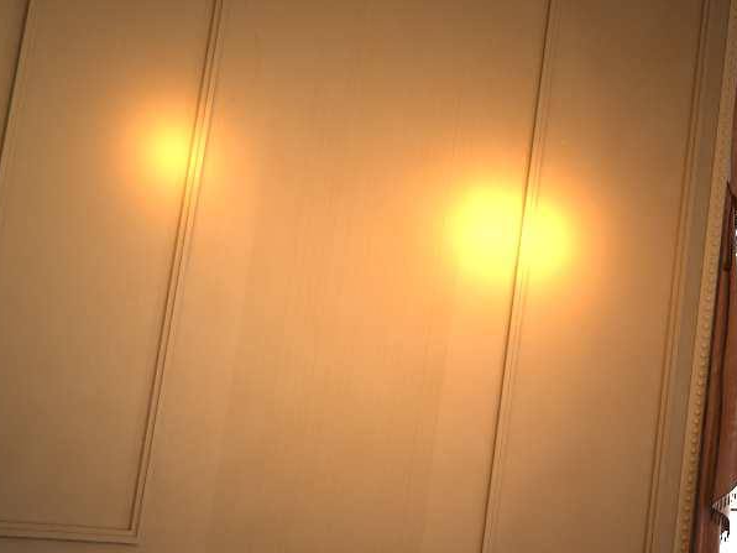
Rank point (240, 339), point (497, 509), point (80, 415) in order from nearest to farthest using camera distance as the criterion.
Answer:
point (80, 415)
point (240, 339)
point (497, 509)

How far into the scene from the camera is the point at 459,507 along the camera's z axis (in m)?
4.24

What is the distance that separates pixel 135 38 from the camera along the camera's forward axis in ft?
12.6

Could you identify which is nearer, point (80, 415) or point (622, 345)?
point (80, 415)

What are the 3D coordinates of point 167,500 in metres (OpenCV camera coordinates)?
(-0.70, 0.78, 3.82)

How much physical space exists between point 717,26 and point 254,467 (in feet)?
8.71

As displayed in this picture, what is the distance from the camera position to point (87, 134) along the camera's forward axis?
3.72m

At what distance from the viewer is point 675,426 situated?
14.3 ft

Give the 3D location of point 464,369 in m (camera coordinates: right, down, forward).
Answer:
(0.38, 0.37, 4.32)

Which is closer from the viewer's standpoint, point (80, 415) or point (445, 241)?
point (80, 415)

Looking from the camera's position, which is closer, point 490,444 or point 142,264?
point 142,264

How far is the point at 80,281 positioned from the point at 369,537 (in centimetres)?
144

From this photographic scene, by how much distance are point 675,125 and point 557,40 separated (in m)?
0.61

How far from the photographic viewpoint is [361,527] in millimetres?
4129

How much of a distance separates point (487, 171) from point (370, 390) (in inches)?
39.8

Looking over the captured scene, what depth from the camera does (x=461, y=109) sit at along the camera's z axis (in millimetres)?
4442

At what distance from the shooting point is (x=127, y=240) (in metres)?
3.79

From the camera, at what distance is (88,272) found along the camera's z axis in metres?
3.70

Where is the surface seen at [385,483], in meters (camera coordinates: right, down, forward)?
(0.06, 0.79, 4.17)

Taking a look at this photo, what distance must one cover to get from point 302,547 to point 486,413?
35.2 inches

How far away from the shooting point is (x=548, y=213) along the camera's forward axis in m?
4.47

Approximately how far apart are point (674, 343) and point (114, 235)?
2238mm

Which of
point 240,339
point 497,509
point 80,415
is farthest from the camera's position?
point 497,509
